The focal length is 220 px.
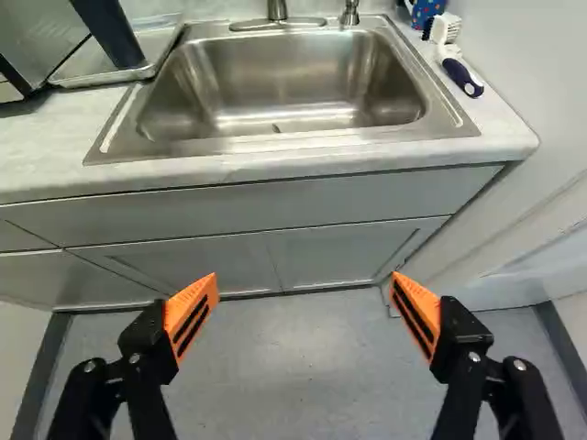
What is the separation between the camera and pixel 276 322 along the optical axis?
1009 mm

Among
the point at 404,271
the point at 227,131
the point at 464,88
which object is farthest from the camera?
the point at 404,271

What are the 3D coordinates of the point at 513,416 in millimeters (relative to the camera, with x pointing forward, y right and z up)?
(88, 89, -79)

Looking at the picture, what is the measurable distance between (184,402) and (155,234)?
2.622 ft

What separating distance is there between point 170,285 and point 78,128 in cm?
57.4

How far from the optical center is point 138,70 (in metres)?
0.44

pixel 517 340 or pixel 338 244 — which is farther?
pixel 517 340

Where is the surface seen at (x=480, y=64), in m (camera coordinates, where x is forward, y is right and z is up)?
(0.431, 0.360, 0.332)

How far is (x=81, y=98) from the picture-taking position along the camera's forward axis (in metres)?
0.43

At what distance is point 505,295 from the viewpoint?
69.8 centimetres

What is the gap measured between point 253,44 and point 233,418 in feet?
4.11

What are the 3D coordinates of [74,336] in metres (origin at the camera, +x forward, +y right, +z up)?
(0.956, -1.019, -0.486)

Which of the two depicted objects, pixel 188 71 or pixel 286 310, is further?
pixel 286 310

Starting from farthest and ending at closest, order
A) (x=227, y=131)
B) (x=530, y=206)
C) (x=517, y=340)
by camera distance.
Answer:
(x=517, y=340) > (x=227, y=131) > (x=530, y=206)

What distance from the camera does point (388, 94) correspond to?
0.53 metres

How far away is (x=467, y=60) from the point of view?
463 millimetres

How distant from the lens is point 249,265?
2.262ft

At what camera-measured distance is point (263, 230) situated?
497 millimetres

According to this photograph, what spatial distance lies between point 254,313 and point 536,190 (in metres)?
1.02

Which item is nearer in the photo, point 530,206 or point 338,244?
point 530,206

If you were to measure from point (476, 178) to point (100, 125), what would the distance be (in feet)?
2.23

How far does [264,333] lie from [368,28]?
1129 mm

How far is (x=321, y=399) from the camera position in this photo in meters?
0.87
